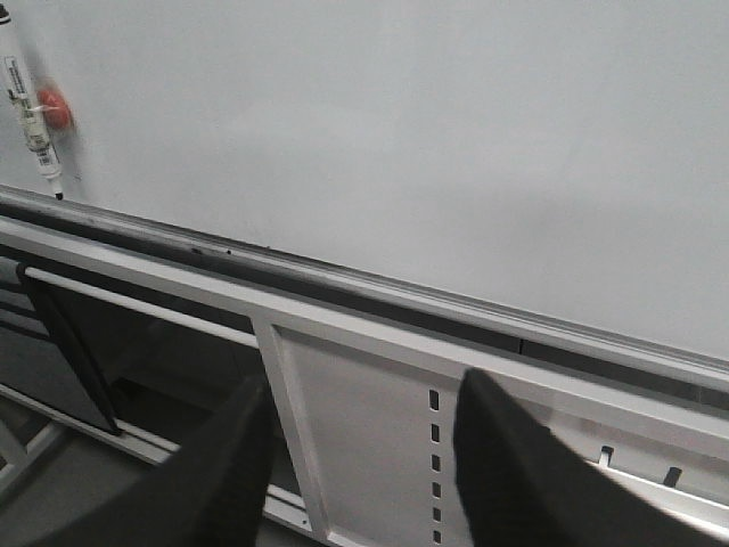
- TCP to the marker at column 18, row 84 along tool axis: 29.6 centimetres
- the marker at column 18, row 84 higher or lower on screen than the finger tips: Higher
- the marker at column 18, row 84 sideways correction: Left: 22.9 centimetres
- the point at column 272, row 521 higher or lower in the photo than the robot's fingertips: Lower
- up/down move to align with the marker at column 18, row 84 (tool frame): Up: 5.0 centimetres
